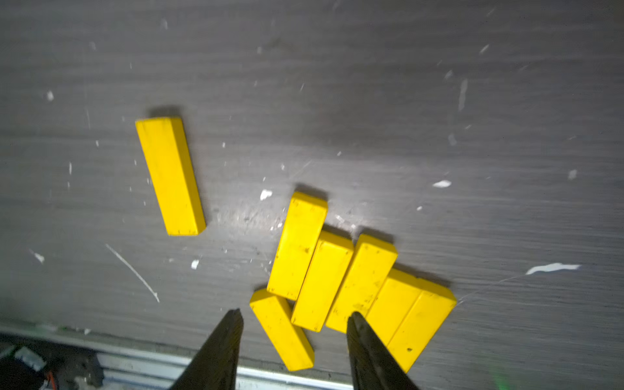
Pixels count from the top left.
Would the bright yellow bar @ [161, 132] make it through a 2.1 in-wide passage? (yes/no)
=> Yes
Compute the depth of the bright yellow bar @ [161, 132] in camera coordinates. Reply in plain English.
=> That's 6.6 in.
